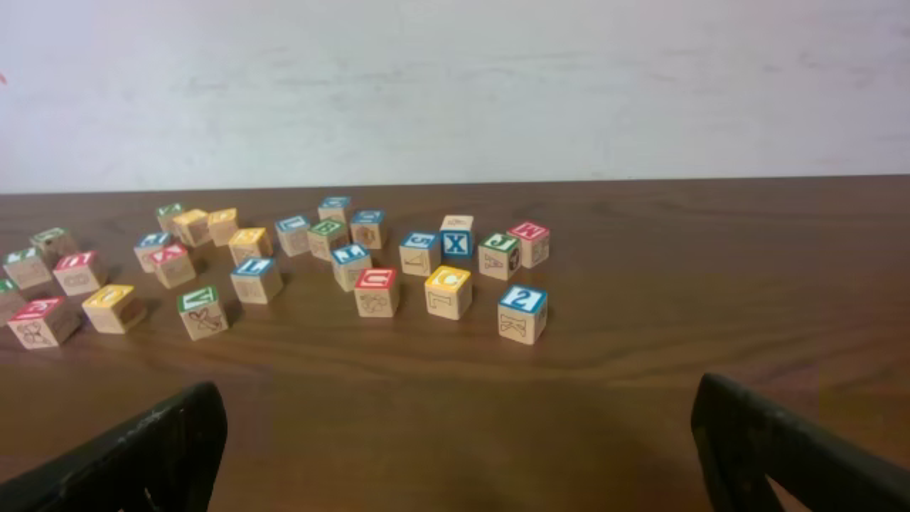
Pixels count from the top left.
Input: If this photo were mirrored by mistake, on which side of the green block at (201,297) would the red-lettered cube at (377,282) appear, right or left?
Output: left
Input: From the camera's view, is it untrue that the green block at (201,297) is not to the right of the red-lettered cube at (377,282)?
Output: no
